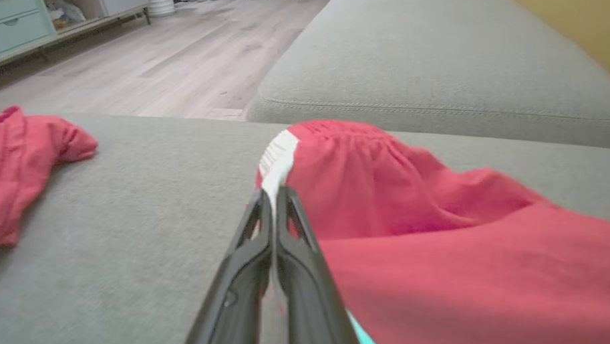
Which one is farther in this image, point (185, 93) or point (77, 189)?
point (185, 93)

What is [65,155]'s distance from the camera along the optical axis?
29.7 centimetres

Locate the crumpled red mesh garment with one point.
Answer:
(431,205)

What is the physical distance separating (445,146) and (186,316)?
25.9cm

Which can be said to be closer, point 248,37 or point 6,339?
point 6,339

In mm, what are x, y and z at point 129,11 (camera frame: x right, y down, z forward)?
(-1381, -1270, 2460)

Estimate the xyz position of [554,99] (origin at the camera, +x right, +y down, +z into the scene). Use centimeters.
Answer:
(32.3, -9.4, 45.4)

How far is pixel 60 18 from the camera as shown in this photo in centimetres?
206.8

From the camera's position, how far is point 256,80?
1.496 metres

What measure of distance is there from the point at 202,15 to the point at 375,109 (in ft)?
9.489

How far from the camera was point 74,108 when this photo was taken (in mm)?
1382

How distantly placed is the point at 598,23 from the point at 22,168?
89.1 cm

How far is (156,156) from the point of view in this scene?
12.10 inches

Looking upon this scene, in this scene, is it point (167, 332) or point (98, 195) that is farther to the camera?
point (98, 195)

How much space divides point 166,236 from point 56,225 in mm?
94

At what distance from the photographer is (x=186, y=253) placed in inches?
7.96

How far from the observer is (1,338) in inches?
6.27

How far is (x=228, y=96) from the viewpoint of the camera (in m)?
1.376
